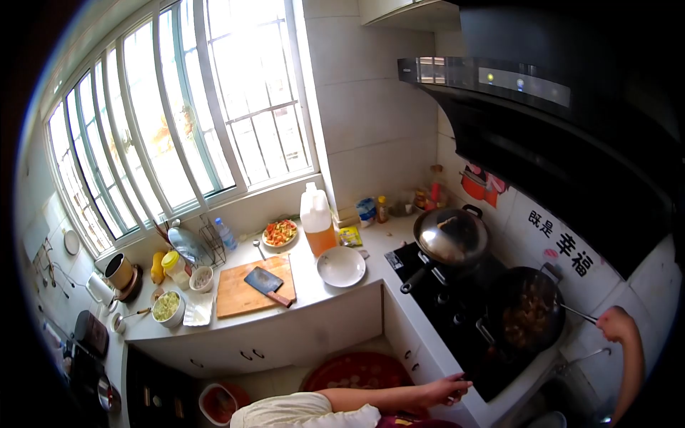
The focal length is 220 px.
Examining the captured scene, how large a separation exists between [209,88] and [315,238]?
0.90 m

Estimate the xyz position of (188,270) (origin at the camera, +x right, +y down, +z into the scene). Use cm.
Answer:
(-86.3, 30.1, 86.5)

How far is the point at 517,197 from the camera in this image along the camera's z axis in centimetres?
71.5

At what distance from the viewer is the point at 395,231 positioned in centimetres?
106.9

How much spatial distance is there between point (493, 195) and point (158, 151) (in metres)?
1.73

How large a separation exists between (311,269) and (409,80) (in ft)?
2.76

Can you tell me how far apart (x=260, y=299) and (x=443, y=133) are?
1164 mm

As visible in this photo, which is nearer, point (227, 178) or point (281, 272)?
point (281, 272)

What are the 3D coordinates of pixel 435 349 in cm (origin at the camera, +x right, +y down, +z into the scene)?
(26.6, 45.6, 59.0)

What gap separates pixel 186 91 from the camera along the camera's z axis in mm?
709

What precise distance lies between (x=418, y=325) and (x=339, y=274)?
0.37 meters

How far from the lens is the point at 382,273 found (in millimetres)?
879

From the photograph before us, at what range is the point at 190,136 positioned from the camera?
2.756ft

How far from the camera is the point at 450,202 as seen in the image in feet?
3.72

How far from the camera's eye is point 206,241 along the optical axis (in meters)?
0.96

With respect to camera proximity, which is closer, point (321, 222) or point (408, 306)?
point (408, 306)

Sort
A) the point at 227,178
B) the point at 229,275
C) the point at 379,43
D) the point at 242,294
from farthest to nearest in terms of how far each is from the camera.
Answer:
1. the point at 227,178
2. the point at 229,275
3. the point at 242,294
4. the point at 379,43

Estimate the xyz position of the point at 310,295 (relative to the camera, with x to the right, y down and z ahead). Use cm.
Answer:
(-17.9, 32.9, 81.2)

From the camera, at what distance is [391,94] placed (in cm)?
86.2

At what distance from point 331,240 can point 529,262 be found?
89.2 cm

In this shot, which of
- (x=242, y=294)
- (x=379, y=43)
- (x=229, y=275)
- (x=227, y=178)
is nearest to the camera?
(x=379, y=43)

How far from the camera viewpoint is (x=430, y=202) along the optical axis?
3.498 feet
